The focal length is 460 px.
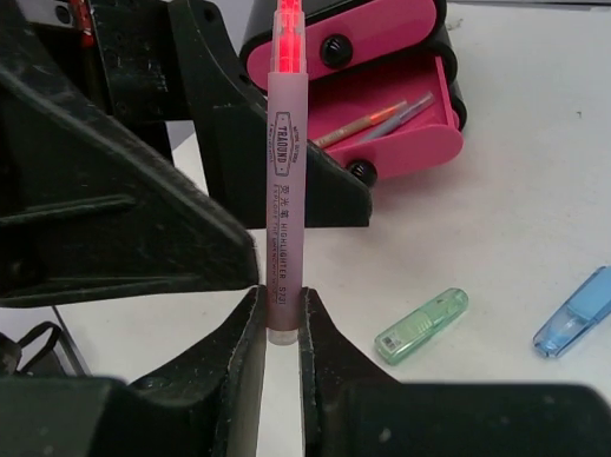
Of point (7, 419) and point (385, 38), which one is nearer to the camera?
point (7, 419)

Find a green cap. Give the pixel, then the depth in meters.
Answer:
[421, 325], 0.370 meters

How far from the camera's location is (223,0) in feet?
2.516

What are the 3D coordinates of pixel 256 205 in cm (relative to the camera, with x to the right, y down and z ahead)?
(-2.0, -0.9, 19.2)

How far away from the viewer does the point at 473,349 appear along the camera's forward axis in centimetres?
35.2

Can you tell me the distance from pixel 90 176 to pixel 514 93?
1.672 ft

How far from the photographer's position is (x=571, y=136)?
17.64 inches

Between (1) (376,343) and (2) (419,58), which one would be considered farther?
(2) (419,58)

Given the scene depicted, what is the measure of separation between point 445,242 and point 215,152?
11.39 inches

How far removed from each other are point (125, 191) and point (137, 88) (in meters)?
0.080

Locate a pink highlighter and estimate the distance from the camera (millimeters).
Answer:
(283, 196), 130 millimeters

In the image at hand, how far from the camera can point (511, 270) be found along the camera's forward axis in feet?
1.252

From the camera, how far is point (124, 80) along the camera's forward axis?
17.5cm

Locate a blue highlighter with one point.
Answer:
[589, 305]

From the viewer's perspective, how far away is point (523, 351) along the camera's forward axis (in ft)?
1.102

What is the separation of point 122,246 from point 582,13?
0.640 m

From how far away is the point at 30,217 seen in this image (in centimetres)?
12.6

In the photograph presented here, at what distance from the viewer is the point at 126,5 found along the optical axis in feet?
0.588

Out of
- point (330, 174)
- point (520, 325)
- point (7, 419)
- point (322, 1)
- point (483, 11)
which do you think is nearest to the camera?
point (7, 419)

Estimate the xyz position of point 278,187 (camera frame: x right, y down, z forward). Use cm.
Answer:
(-0.7, -1.1, 13.0)
